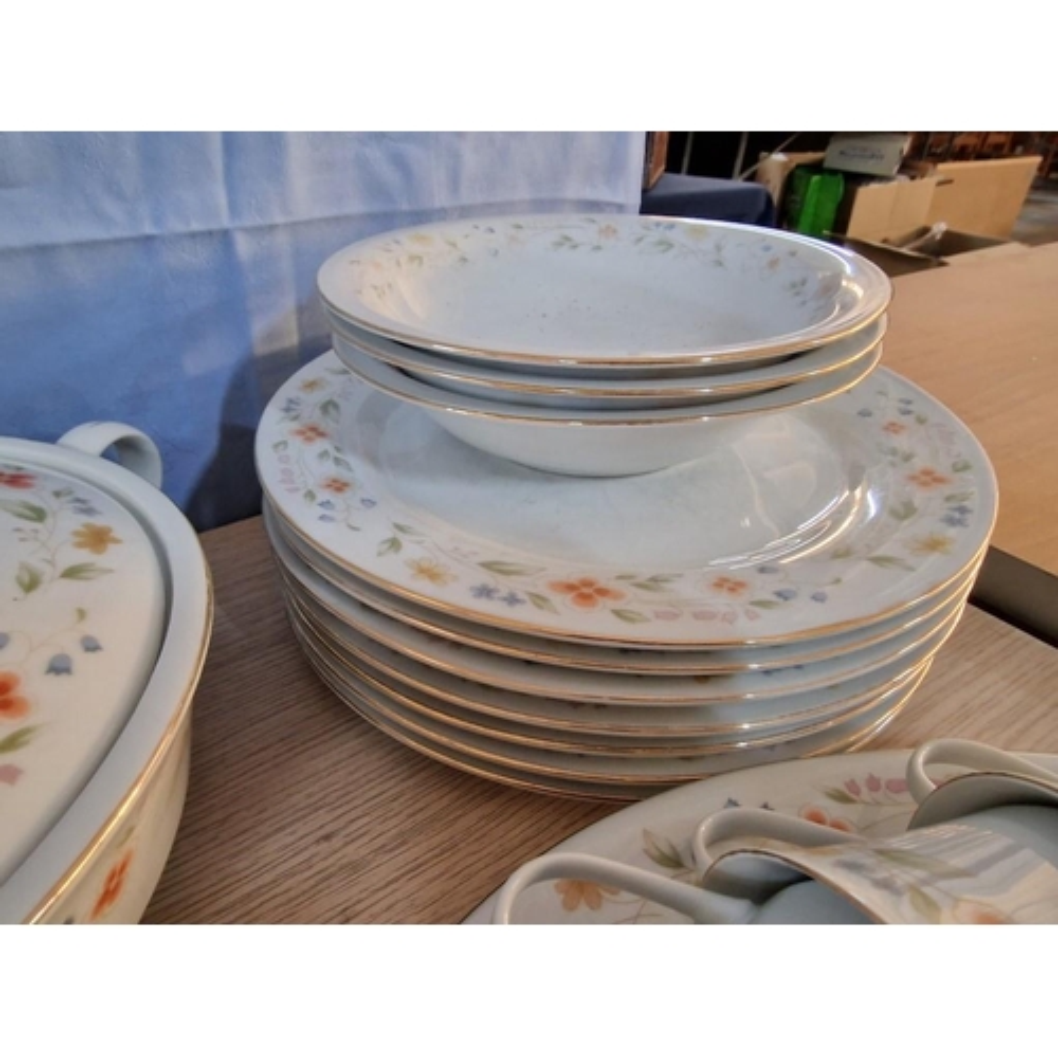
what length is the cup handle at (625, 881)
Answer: 5.6cm
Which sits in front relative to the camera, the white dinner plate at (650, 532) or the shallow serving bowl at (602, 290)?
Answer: the white dinner plate
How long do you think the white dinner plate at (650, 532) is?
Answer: 22.2cm
